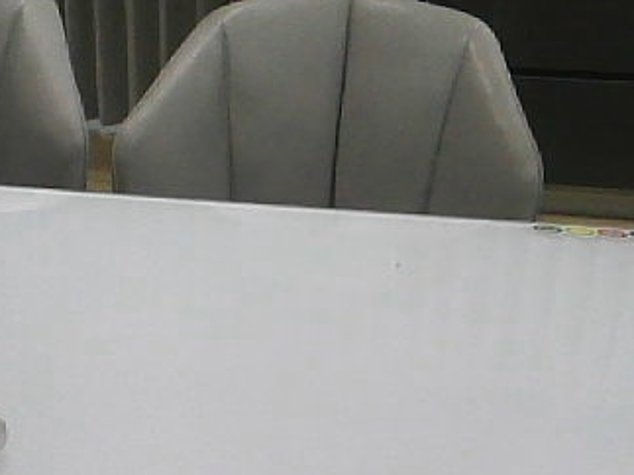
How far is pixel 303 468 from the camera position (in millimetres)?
481

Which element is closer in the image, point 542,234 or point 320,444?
point 320,444

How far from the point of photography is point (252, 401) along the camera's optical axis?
1.783 feet

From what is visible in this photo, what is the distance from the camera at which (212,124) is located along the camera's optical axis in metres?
1.147

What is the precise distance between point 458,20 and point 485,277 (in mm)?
502

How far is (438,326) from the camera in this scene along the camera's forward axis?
656mm

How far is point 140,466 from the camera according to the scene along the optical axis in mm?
474

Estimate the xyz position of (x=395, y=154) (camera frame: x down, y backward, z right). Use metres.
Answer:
(-0.098, -1.152, 0.093)

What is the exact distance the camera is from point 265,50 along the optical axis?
1.170m

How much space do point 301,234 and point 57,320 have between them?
0.823ft

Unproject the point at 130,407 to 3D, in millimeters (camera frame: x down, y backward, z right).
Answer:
(94, -528, -103)

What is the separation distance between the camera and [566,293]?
2.380ft

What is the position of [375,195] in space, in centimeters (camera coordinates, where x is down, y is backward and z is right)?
(-5.0, -116.5, 7.1)

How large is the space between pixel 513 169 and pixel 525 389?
1.638ft

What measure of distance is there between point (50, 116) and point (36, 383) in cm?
60.3

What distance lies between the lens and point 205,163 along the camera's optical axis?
114.3cm

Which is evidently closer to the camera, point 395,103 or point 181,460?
point 181,460

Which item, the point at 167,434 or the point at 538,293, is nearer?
the point at 167,434

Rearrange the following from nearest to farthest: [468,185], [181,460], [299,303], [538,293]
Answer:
[181,460] → [299,303] → [538,293] → [468,185]

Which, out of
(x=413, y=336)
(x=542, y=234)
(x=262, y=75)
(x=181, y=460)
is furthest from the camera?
(x=262, y=75)

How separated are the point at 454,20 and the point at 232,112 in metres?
0.282

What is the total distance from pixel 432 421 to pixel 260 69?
71.4 cm

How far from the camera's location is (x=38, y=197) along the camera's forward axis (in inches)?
34.64
